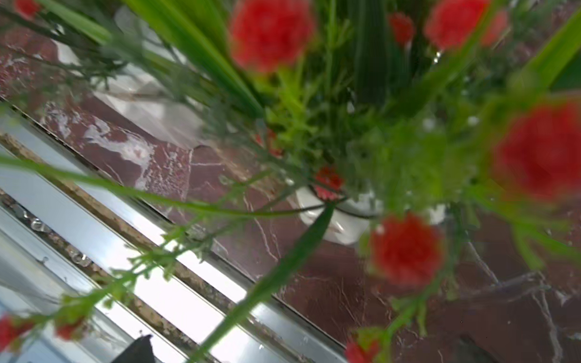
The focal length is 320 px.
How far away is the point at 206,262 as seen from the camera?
0.205 metres

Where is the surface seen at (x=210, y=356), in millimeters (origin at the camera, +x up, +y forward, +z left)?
(-96, 194, 47)

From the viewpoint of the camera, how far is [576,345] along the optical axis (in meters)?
0.176

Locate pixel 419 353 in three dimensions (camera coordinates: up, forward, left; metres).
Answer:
(-0.092, 0.184, -0.075)

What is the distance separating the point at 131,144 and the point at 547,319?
278mm

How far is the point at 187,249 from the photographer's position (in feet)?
0.673

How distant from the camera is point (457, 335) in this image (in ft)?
0.601

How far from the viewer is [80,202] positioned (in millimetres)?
221

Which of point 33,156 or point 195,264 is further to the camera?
point 33,156

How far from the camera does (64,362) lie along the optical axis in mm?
201

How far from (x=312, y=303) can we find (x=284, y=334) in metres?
0.023

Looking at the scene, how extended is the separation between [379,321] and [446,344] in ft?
0.130

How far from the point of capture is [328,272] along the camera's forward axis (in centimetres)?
19.7

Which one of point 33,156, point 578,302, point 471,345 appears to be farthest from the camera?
point 33,156

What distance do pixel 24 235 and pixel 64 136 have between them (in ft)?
0.217

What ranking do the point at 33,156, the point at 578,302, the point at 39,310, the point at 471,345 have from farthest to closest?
1. the point at 33,156
2. the point at 39,310
3. the point at 578,302
4. the point at 471,345

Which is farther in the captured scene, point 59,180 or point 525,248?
point 59,180

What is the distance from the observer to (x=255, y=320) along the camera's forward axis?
19.5 centimetres

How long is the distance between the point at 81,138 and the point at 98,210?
50mm

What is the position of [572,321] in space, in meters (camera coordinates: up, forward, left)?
(-0.074, 0.178, -0.161)

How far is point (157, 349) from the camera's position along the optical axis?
199mm
